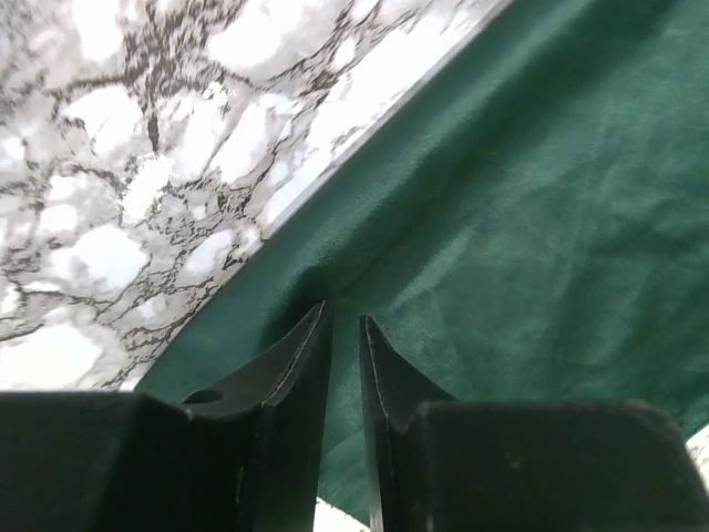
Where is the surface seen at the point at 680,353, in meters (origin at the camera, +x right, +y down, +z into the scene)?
(0.158, 0.040, 0.209)

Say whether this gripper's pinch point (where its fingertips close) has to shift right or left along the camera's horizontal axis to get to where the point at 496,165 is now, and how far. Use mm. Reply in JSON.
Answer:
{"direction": "right", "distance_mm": 56}

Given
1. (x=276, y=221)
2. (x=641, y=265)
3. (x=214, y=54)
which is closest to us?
(x=214, y=54)

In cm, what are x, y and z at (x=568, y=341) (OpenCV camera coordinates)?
(9.4, 3.1, 19.2)

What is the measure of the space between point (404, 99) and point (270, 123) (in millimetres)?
44

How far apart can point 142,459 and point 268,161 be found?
0.12 metres

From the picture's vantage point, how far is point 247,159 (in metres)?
0.14

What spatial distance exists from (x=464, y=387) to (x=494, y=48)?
13.3 cm

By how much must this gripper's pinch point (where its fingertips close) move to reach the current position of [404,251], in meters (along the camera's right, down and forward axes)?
(0.024, -0.026, 0.009)

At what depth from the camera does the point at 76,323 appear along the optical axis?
14.9cm

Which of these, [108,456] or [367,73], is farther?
[367,73]

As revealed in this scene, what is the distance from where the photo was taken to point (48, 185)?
13.0cm

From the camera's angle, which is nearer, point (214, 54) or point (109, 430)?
point (109, 430)

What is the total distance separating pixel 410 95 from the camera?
0.457ft

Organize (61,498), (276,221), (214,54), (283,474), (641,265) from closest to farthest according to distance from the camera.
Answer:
(61,498)
(283,474)
(214,54)
(276,221)
(641,265)

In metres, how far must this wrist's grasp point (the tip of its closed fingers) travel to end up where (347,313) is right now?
0.01

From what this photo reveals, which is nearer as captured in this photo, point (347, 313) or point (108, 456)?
point (108, 456)

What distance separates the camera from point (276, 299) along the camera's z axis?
0.15 metres

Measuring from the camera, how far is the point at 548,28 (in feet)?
0.44

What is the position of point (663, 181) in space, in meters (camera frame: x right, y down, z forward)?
(0.120, -0.035, 0.168)

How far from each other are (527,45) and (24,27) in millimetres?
143

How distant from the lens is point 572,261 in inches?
6.91

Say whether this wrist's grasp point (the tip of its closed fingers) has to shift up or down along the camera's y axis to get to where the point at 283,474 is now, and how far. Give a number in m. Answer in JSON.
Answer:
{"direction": "down", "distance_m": 0.018}

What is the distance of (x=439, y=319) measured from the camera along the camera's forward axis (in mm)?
173

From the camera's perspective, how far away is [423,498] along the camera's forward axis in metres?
0.03

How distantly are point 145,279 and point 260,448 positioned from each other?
0.352ft

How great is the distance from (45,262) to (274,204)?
0.08 m
